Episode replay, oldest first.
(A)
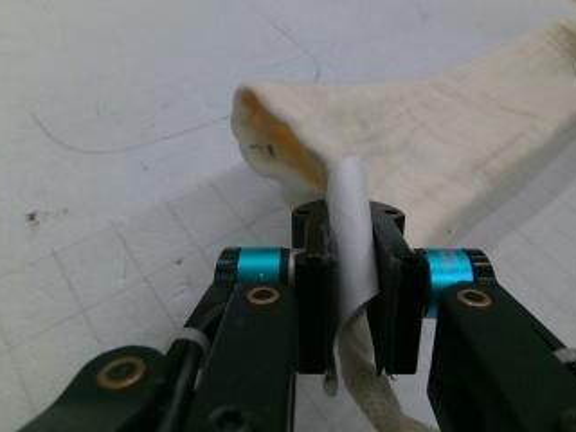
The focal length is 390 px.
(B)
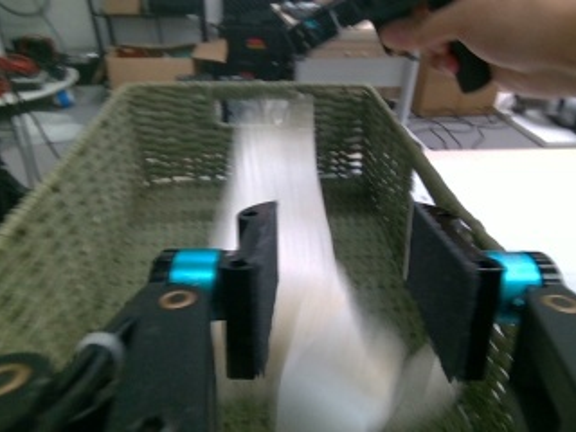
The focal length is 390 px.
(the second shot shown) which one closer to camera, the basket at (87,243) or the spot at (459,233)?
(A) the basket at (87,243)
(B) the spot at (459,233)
(B)

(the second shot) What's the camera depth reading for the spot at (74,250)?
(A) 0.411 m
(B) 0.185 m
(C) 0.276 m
(C)

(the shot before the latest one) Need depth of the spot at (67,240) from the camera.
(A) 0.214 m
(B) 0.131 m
(B)

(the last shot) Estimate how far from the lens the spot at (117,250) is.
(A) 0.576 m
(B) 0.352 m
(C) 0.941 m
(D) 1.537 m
(B)

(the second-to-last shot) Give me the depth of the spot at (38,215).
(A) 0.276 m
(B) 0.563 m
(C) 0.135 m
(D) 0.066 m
(C)

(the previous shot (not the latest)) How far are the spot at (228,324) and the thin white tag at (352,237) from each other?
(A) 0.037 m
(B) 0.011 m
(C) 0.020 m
(A)

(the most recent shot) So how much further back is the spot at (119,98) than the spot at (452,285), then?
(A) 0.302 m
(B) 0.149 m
(A)

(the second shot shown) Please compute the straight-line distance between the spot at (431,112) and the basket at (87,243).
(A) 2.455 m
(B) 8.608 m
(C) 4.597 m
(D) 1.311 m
(A)

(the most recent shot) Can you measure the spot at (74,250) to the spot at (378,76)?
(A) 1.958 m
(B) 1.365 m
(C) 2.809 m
(A)

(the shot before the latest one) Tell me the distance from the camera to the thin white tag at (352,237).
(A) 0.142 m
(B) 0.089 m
(B)

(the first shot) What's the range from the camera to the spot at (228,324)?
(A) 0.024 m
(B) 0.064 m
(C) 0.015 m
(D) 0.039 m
(B)

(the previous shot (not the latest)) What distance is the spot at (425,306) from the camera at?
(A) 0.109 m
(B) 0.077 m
(B)

